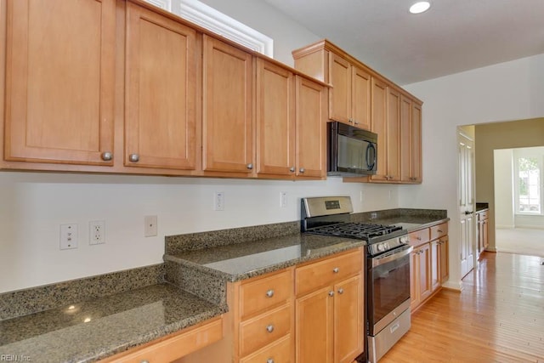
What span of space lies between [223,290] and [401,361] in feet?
5.77

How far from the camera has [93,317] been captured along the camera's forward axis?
1241 mm

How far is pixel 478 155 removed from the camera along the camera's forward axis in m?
6.48

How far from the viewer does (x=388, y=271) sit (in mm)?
2475

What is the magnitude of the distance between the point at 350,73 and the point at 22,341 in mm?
2767

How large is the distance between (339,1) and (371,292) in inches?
89.7

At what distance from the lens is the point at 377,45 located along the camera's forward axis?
10.4ft

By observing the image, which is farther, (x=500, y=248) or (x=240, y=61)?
(x=500, y=248)

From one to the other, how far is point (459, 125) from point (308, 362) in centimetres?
362

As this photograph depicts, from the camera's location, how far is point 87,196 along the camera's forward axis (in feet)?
4.78

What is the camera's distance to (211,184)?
2010mm

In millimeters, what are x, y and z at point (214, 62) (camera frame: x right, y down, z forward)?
(-312, -648, 1639)

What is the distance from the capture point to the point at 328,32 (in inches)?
114

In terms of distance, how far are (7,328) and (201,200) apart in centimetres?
107

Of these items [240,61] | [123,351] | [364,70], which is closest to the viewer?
[123,351]

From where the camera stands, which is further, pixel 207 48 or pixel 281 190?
pixel 281 190

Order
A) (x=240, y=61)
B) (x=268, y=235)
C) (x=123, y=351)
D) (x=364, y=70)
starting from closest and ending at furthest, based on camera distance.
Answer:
(x=123, y=351) < (x=240, y=61) < (x=268, y=235) < (x=364, y=70)

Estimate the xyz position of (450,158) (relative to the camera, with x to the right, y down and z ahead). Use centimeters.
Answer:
(239, -31, 404)

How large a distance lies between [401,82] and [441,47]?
1.14 m

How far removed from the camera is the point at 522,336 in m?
2.64

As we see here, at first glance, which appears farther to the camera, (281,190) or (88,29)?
(281,190)

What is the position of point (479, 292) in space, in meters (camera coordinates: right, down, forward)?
(2.62, 1.39, 3.80)

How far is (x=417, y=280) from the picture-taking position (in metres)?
3.15
